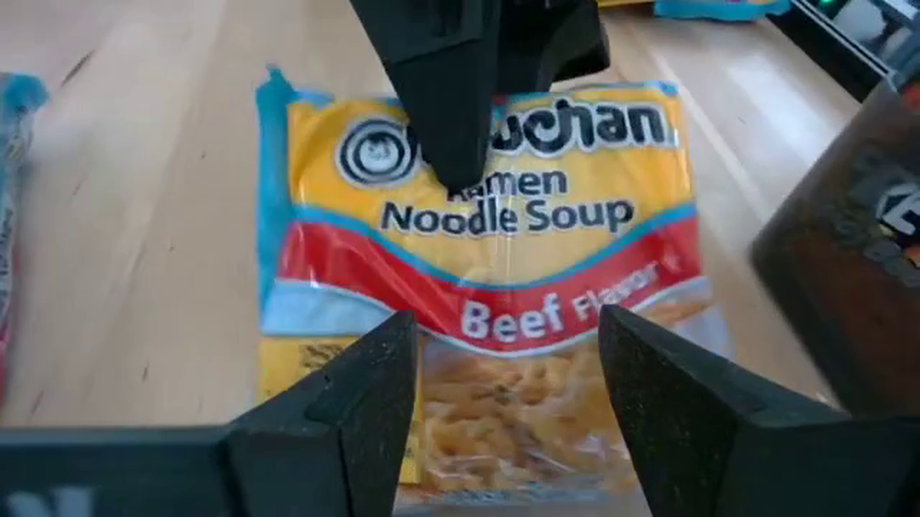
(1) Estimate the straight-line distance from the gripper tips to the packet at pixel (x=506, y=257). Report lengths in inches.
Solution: The separation between the fingertips and the packet at pixel (x=506, y=257) measures 0.8 in.
